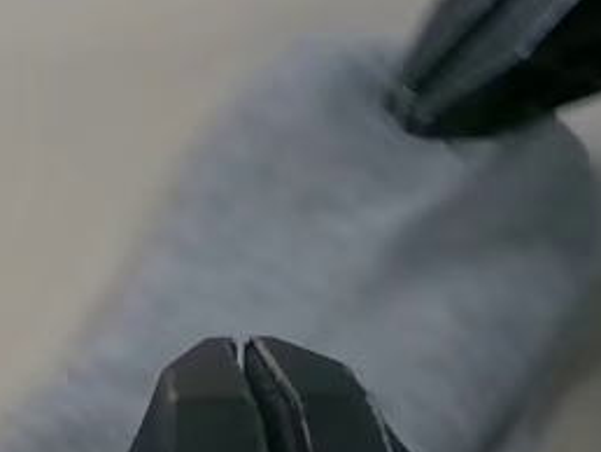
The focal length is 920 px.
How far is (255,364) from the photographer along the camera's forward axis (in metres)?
0.09

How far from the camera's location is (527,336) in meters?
0.17

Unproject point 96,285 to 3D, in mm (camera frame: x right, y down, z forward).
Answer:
(-40, 11, 173)

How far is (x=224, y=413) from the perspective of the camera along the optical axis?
0.07 m

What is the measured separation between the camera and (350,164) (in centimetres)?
18.4

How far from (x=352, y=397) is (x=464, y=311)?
90mm

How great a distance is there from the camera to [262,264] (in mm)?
164

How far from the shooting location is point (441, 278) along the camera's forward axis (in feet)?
0.55

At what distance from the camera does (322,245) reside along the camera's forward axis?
16.8 cm

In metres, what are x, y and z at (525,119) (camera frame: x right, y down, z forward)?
(0.035, -0.017, 0.156)

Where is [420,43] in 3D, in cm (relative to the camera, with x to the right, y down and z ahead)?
(1.9, -3.0, 15.9)

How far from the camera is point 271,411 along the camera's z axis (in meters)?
0.07

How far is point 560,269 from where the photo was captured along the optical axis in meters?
0.18
